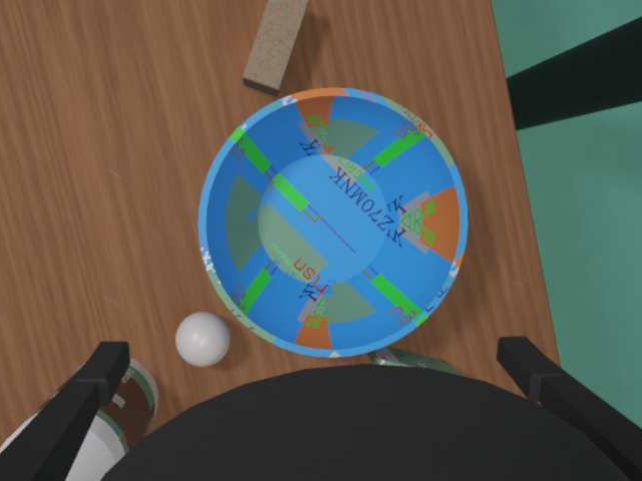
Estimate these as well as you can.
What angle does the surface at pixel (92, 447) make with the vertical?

32°

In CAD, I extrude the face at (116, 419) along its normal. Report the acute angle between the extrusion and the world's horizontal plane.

0°

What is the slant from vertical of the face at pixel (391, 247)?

37°

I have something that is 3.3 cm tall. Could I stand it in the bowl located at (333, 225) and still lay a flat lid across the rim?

yes

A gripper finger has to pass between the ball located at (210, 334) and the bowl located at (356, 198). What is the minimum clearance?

3.1 cm

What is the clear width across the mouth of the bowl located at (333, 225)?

16.4 cm

